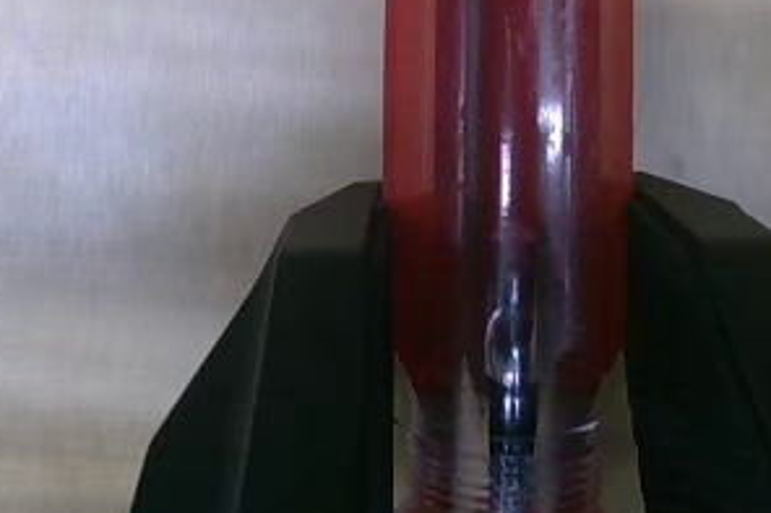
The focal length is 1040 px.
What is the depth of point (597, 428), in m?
0.09
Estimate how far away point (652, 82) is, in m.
0.11
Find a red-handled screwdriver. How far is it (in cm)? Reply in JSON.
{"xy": [501, 167], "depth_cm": 8.9}
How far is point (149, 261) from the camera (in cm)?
11.1
